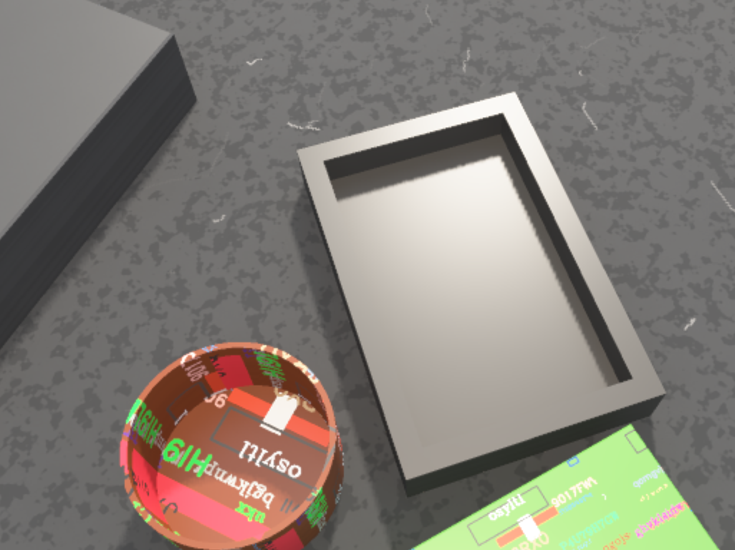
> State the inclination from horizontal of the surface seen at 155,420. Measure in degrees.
90
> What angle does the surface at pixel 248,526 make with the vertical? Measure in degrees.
90
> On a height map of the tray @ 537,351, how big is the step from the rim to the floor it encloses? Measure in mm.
12
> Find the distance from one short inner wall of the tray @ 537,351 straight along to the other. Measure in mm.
107
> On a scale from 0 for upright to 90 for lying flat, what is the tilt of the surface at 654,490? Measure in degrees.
90
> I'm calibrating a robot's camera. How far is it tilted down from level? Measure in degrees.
61
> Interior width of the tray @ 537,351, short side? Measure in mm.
66
